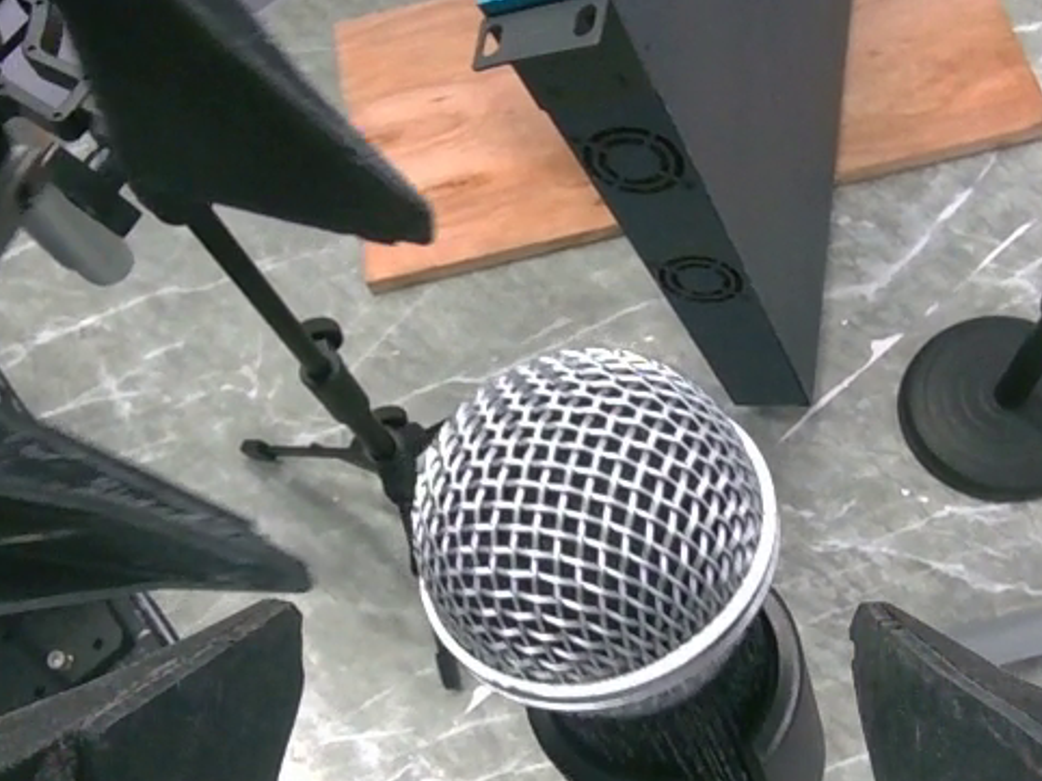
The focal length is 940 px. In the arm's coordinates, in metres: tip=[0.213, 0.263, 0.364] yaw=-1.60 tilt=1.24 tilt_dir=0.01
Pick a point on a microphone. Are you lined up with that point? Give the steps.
Microphone: at (593, 511)
Going straight down, the gripper lands at: (571, 619)
Gap right in the picture ≈ 0.008 m
Gap up in the picture ≈ 0.005 m
Picture right, in the arm's axes = (cos(yaw), sin(yaw)) = (cos(-1.60), sin(-1.60)) = (-0.029, -1.000)
Picture up, in the arm's axes = (-sin(yaw), cos(yaw)) = (1.000, -0.029)
Move = gap right × picture right + gap up × picture up = 0.008 × (-0.029, -1.000) + 0.005 × (1.000, -0.029) = (0.005, -0.008) m
Goal = tip + move = (0.213, 0.263) + (0.005, -0.008) = (0.218, 0.255) m
Distance to move = √(0.005² + (-0.008)²) = 0.009 m
Lined up (within 0.02 m)? 0.009 < 0.02, so yes
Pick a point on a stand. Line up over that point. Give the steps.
Stand: at (999, 403)
Going straight down, the gripper lands at: (571, 619)
Gap right in the picture ≈ 0.182 m
Gap up in the picture ≈ 0.197 m
Picture right, in the arm's axes = (cos(yaw), sin(yaw)) = (cos(-1.60), sin(-1.60)) = (-0.029, -1.000)
Picture up, in the arm's axes = (-sin(yaw), cos(yaw)) = (1.000, -0.029)
Move = gap right × picture right + gap up × picture up = 0.182 × (-0.029, -1.000) + 0.197 × (1.000, -0.029) = (0.192, -0.188) m
Goal = tip + move = (0.213, 0.263) + (0.192, -0.188) = (0.405, 0.075) m
Distance to move = √(0.192² + (-0.188)²) = 0.269 m
Lined up to begin with (within 0.02 m)? 0.269 ≥ 0.02, so no
